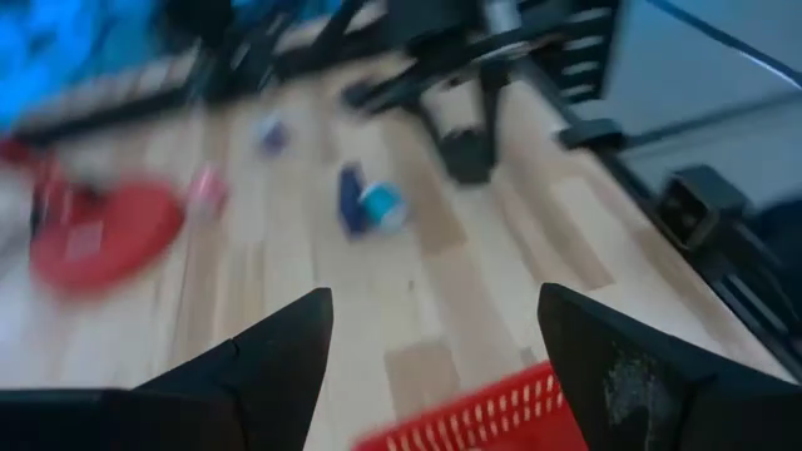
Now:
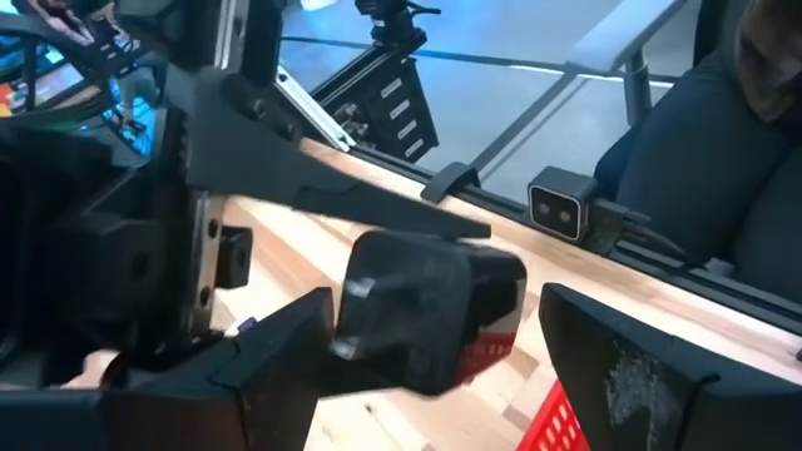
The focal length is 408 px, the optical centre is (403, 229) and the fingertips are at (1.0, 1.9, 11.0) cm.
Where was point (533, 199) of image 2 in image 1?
[668, 191]
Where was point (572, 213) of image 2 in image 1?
[697, 220]
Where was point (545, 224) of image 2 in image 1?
[664, 219]
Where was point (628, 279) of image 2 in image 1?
[713, 312]
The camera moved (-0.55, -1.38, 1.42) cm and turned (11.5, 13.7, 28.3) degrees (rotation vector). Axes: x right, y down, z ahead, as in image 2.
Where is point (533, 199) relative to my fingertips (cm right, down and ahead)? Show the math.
Match in image 1: (668, 191)
Lens distortion: small, but the point shifts too little to triangulate reliably
Estimated depth ~ 32.1 cm
Right of the camera = (x - centre x) * depth / focal length = (533 - 403) * 32.1 / 408 = 10.2 cm
Down from the camera = (y - centre y) * depth / focal length = (199 - 229) * 32.1 / 408 = -2.4 cm
From the fingertips = (right, down, depth) - fingertips = (10.2, -2.4, 32.1) - (1.0, 1.9, 11.0) = (9.2, -4.3, 21.1) cm
Between the fingers? no
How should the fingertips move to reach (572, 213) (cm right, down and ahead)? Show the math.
Match in image 1: (697, 220)
Lens distortion: small, but the point shifts too little to triangulate reliably
Estimated depth ~ 29.9 cm
Right of the camera = (x - centre x) * depth / focal length = (572 - 403) * 29.9 / 408 = 12.4 cm
Down from the camera = (y - centre y) * depth / focal length = (213 - 229) * 29.9 / 408 = -1.2 cm
From the fingertips = (right, down, depth) - fingertips = (12.4, -1.2, 29.9) - (1.0, 1.9, 11.0) = (11.4, -3.1, 18.9) cm
Between the fingers? no
